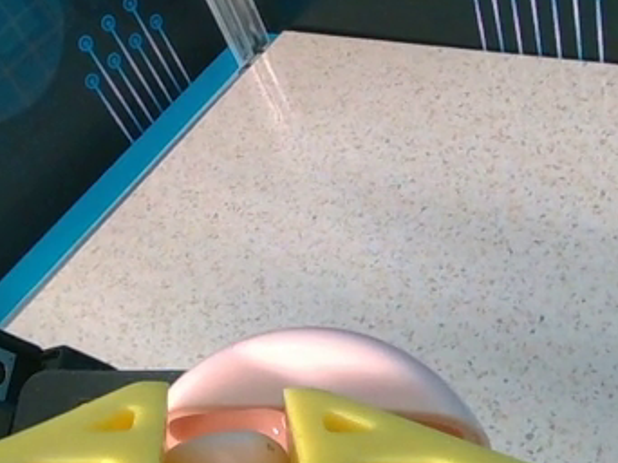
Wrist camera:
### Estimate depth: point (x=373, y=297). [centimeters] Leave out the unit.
56.1

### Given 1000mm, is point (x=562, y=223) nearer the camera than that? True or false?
True.

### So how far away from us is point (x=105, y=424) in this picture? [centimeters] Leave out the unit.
8.0

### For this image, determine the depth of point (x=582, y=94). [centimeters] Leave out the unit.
63.2

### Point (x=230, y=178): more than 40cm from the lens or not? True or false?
True.

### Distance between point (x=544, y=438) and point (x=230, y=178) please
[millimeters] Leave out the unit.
379

